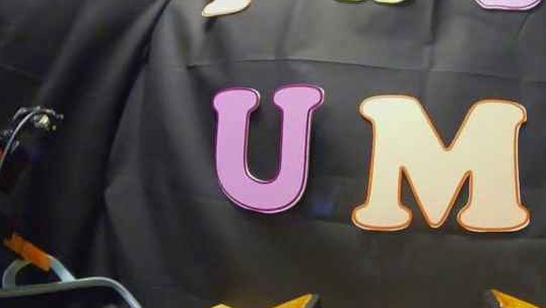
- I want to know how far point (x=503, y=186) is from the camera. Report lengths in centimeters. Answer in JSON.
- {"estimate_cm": 56.0}
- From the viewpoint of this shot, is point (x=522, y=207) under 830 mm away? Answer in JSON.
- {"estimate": true}
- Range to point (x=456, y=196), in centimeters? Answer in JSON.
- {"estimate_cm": 60.3}
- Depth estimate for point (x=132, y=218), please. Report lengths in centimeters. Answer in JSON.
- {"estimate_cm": 95.9}
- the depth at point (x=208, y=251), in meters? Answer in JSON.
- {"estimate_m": 0.850}
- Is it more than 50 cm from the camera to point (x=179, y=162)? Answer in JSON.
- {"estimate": true}
